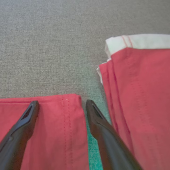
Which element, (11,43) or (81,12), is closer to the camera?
(11,43)

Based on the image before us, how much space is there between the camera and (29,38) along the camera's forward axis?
13.7cm

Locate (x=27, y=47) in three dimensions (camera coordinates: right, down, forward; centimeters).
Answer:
(-6.8, -4.6, 13.1)

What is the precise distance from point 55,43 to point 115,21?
3.41 inches

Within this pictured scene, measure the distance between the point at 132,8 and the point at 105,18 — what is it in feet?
0.15

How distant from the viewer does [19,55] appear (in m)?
0.12

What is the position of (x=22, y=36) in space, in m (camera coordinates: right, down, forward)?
(-0.078, -0.061, 0.137)

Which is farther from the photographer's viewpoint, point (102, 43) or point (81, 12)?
point (81, 12)

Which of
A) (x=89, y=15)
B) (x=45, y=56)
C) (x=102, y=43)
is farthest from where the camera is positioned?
(x=89, y=15)

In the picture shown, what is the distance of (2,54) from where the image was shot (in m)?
0.12

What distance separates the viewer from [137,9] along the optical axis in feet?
0.61

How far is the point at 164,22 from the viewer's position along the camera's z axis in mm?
180

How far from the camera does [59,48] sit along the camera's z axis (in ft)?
0.45

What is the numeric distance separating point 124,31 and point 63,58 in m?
0.09

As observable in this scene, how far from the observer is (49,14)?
0.16 metres

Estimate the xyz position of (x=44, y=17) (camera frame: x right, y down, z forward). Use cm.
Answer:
(-5.5, -9.2, 15.7)

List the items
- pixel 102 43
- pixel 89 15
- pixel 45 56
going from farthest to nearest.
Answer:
1. pixel 89 15
2. pixel 102 43
3. pixel 45 56

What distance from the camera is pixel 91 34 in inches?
6.00

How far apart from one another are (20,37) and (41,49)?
3.7 cm

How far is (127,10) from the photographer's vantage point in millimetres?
182

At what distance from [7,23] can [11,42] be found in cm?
3.8
